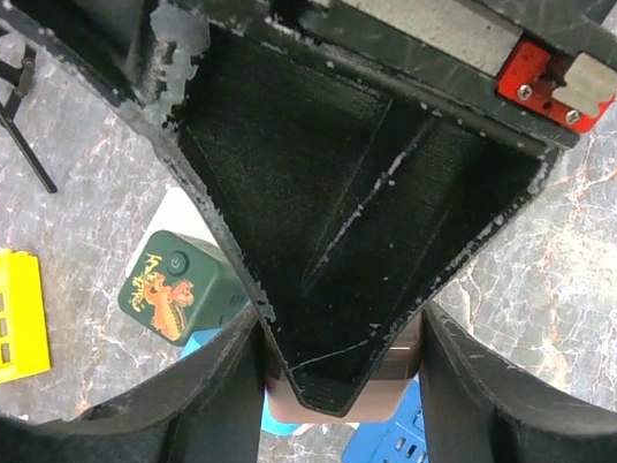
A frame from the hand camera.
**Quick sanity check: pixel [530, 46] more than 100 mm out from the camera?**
no

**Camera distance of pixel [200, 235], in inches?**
Somewhere near 14.5 in.

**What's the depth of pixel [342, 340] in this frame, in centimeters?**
10.5 cm or so.

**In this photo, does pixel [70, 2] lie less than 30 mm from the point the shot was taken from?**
no

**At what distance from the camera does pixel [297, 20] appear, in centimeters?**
It's about 6.3 cm away.

